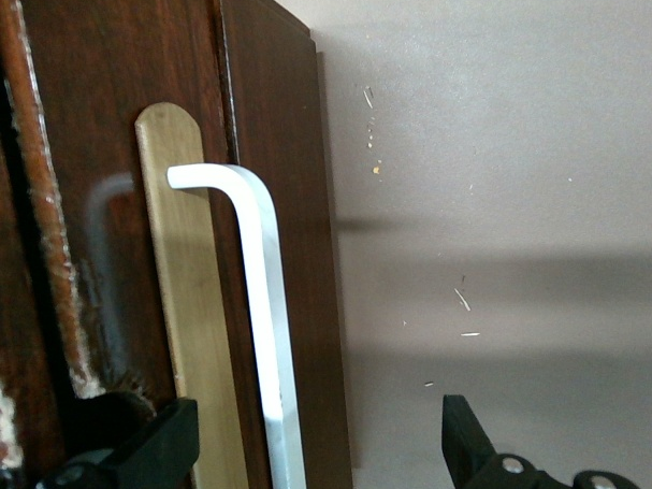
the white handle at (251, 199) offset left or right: 1.9 centimetres left
